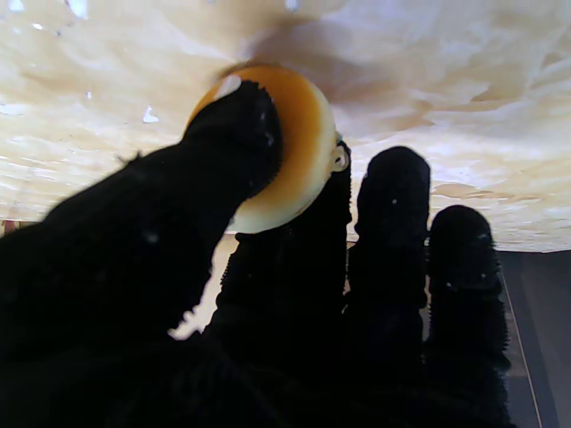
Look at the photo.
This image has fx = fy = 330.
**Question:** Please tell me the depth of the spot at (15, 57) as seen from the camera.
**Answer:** Roughly 10.1 centimeters.

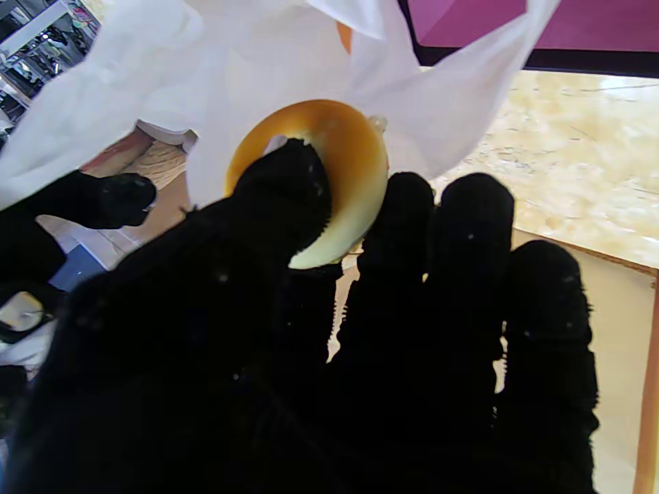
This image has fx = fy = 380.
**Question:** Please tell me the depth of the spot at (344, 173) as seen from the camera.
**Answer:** Roughly 10.6 centimeters.

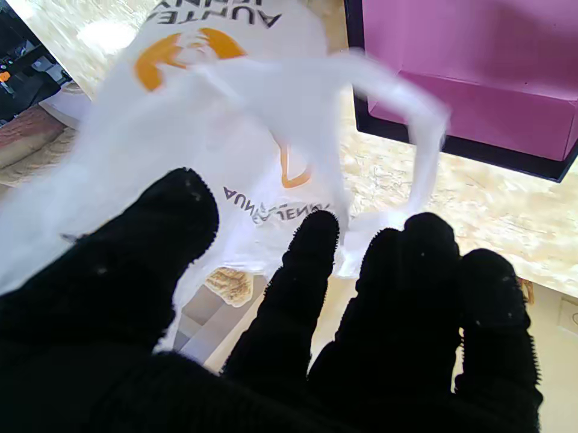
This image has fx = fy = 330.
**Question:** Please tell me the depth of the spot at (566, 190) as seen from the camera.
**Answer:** Roughly 25.2 centimeters.

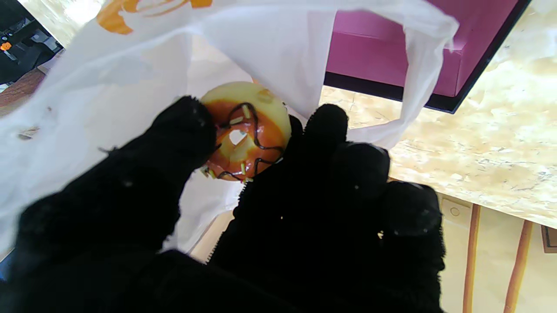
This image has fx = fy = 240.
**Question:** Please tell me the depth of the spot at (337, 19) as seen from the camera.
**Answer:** Roughly 22.7 centimeters.

